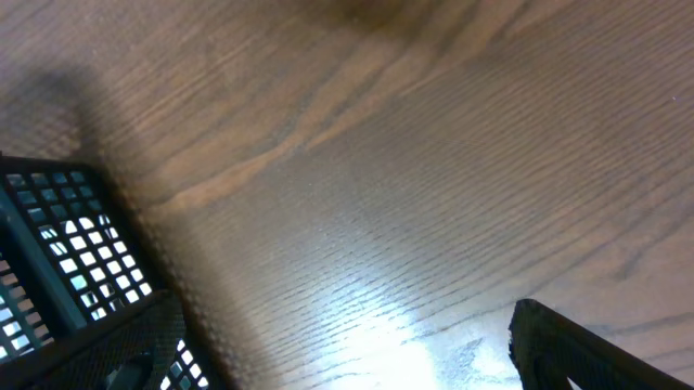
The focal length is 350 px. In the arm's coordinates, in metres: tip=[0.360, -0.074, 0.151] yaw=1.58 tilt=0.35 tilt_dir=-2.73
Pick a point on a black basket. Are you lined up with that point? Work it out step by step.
Black basket: pixel (78, 271)
Where the gripper would land: (376, 218)
Error right in the picture ≈ -0.180 m
Error up in the picture ≈ -0.028 m
Picture right, in the arm's axes = (cos(yaw), sin(yaw)) = (cos(1.58), sin(1.58)) = (-0.009, 1.000)
Picture up, in the arm's axes = (-sin(yaw), cos(yaw)) = (-1.000, -0.009)
Move = error right × picture right + error up × picture up = -0.180 × (-0.009, 1.000) + (-0.028) × (-1.000, -0.009) = (0.030, -0.180) m
Target = tip + move = (0.360, -0.074) + (0.030, -0.180) = (0.390, -0.254) m
Distance to move = √(0.030² + (-0.180)²) = 0.182 m
Lined up (within 0.02 m)? 0.182 ≥ 0.02, so no
